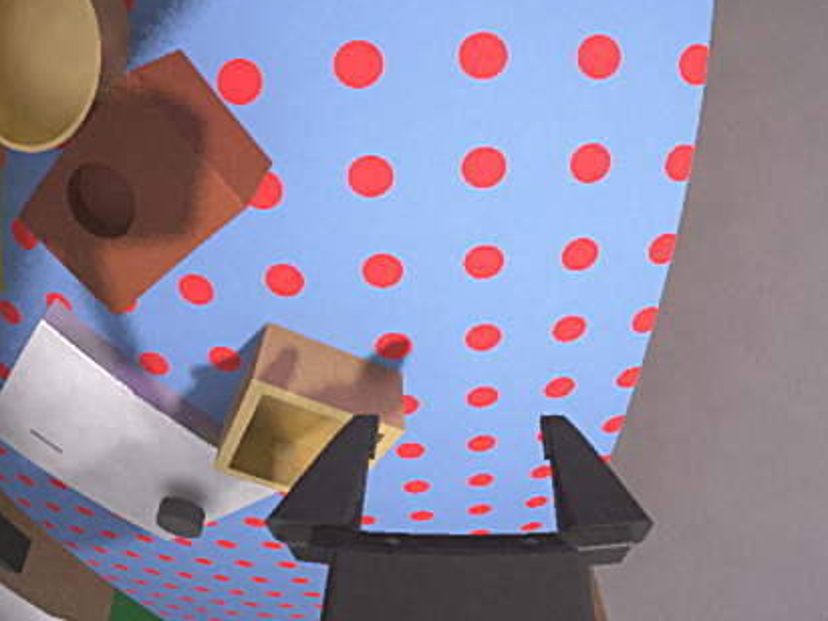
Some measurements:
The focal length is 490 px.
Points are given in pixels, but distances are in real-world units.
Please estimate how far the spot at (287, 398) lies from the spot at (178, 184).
0.114 m
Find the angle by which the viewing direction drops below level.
52°
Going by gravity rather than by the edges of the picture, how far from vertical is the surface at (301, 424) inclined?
90°
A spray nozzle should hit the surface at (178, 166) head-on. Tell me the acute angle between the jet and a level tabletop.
90°
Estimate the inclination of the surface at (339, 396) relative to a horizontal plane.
89°
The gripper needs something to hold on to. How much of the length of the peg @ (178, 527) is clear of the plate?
0.017 m
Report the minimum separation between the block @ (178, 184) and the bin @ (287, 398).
0.064 m
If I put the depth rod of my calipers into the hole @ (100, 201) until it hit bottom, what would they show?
0.010 m
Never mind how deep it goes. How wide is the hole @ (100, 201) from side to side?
0.032 m
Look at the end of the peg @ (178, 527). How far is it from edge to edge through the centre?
0.038 m
